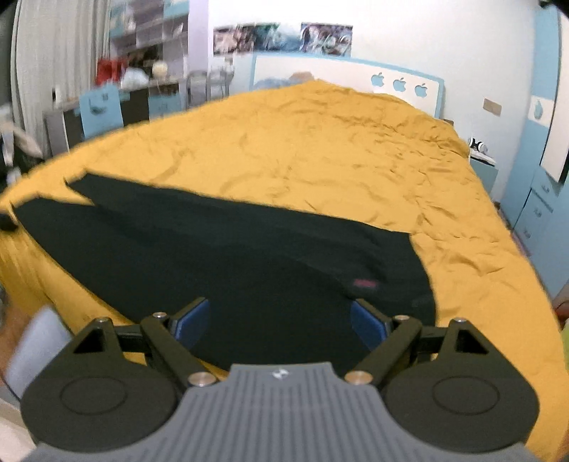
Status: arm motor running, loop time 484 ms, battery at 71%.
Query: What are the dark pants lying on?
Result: The yellow bedspread.
Query: Tell me how far it is between the point located at (365, 283) and the pants located at (231, 256). Answer in inches.
Result: 7.5 inches
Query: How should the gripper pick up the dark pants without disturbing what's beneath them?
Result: Pinch the fabric lightly and lift straight up.
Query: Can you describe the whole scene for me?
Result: This is a bedroom with a large bed made up in yellow, and a pair of dark pants is spread out across it. Light blue furniture stands around the room, and there are pictures on the far wall. Two black gripper fingers show at the bottom of the view.
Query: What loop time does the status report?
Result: The reported loop time is 484 ms.
